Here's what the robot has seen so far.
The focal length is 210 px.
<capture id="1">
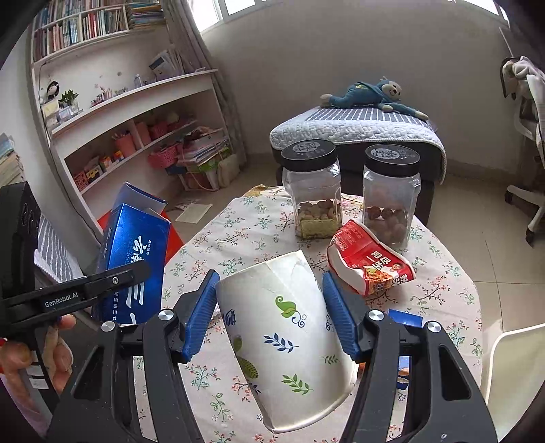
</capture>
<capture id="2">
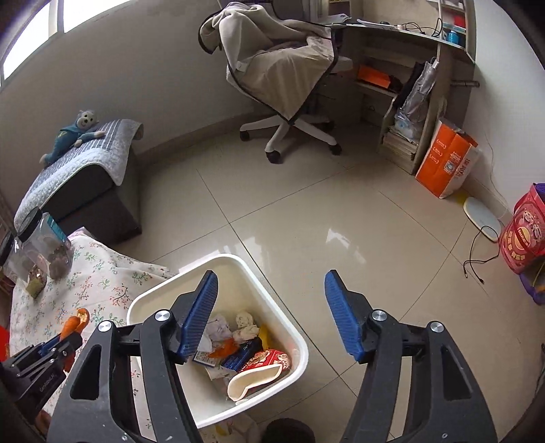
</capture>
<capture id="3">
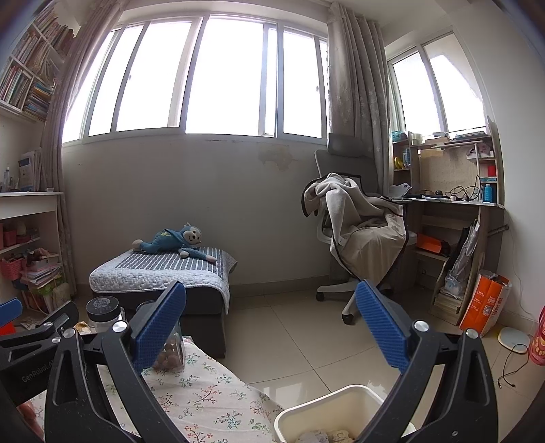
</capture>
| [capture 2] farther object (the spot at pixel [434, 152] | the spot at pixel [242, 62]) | the spot at pixel [434, 152] |
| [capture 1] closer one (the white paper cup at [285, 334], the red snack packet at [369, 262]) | the white paper cup |
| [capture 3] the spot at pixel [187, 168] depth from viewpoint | 1185 millimeters |
